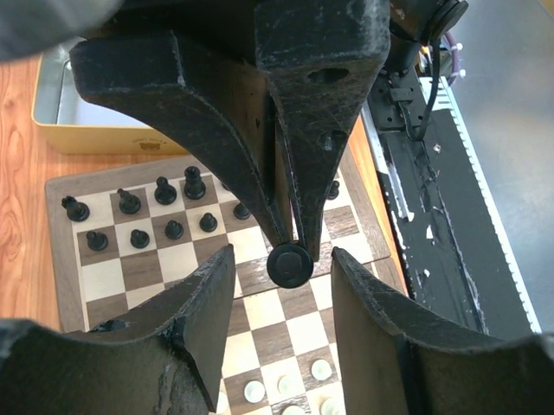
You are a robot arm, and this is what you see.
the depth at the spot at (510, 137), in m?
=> about 0.459 metres
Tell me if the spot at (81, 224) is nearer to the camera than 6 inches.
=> no
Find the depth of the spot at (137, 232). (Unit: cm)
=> about 31.6 centimetres
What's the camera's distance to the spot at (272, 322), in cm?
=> about 31.8 centimetres
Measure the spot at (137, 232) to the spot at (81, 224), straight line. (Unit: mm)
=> about 51 millimetres
